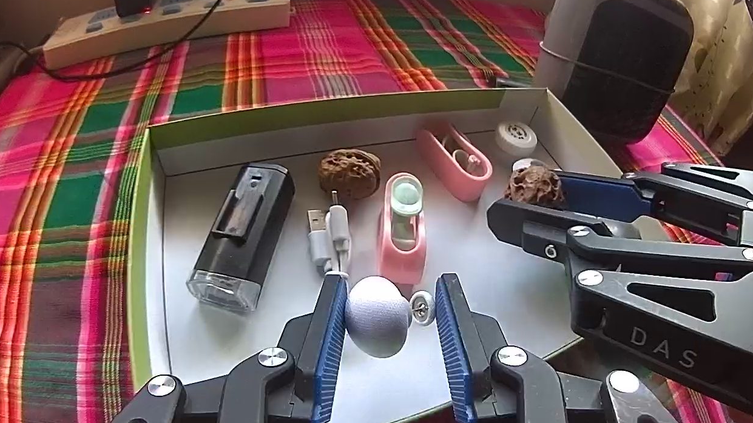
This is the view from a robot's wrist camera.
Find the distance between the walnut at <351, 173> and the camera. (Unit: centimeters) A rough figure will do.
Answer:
That's 17 cm.
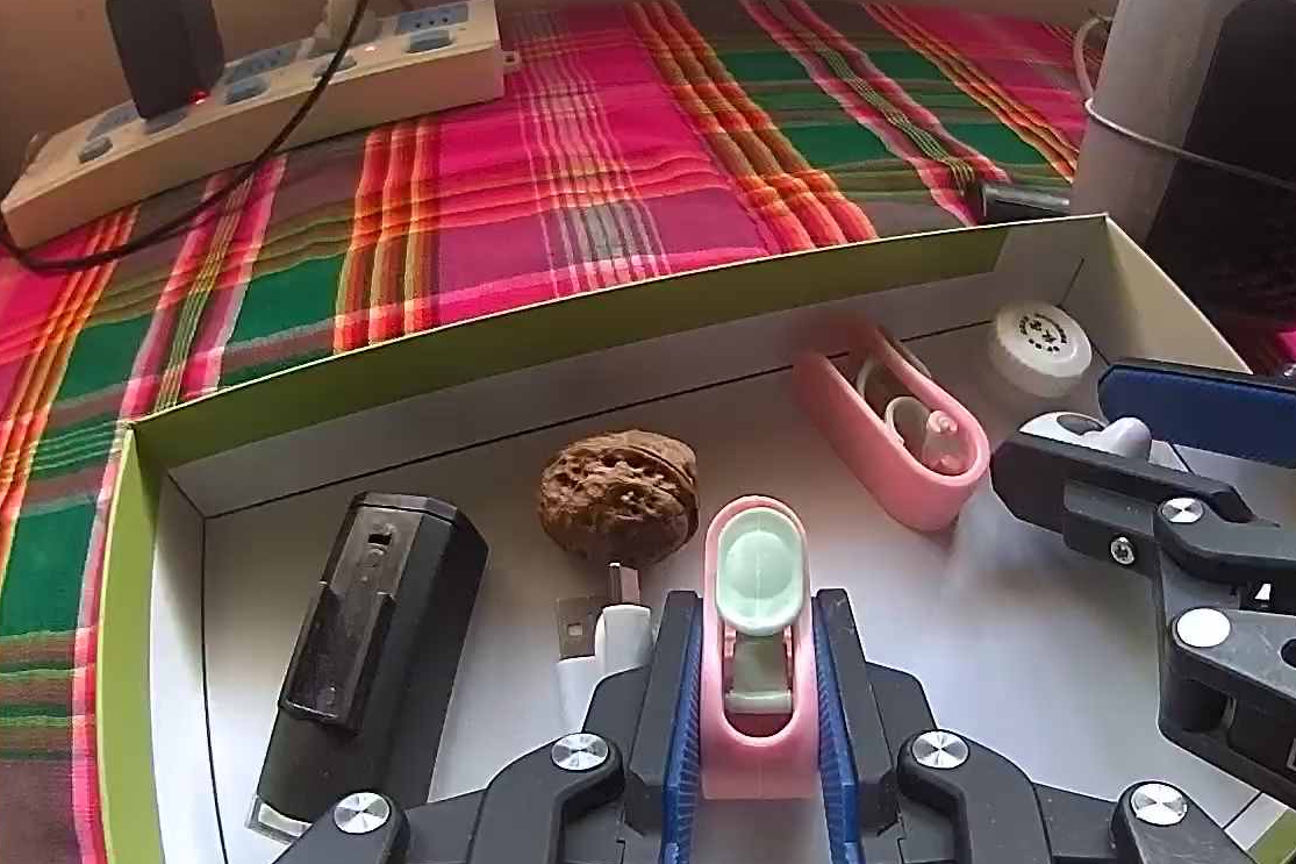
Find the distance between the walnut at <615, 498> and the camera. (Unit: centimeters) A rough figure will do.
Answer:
That's 12 cm.
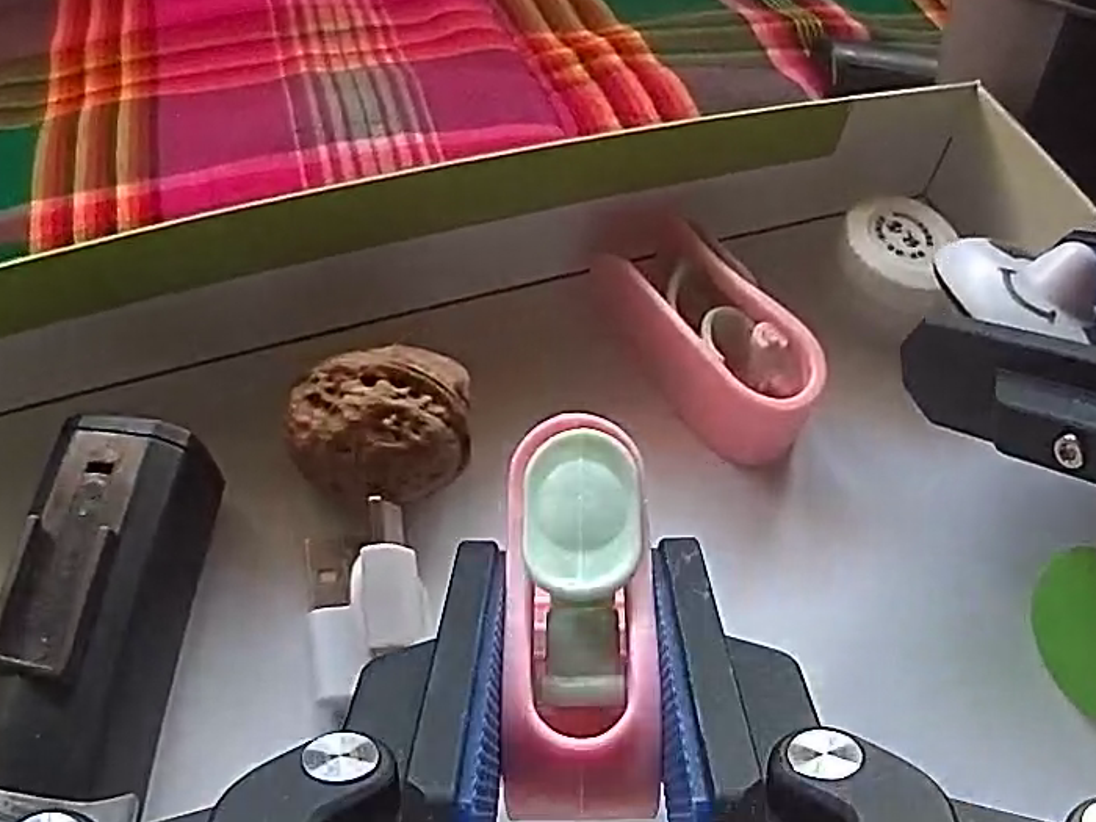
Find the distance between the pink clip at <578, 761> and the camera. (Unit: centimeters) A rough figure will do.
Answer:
That's 10 cm.
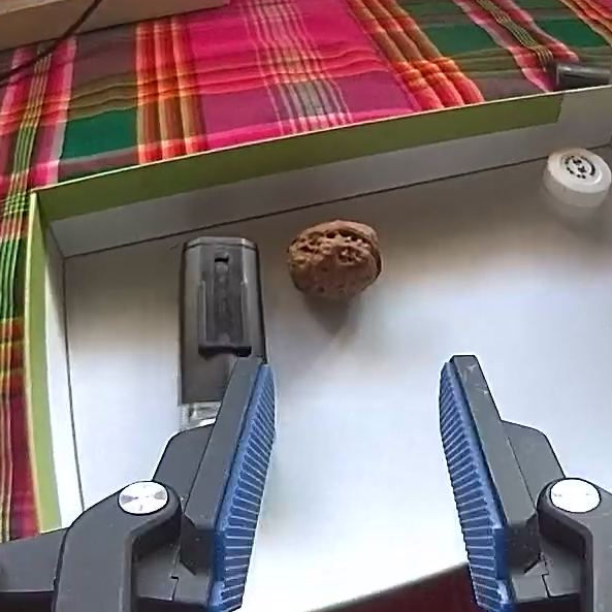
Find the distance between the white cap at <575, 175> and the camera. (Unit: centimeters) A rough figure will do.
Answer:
That's 23 cm.
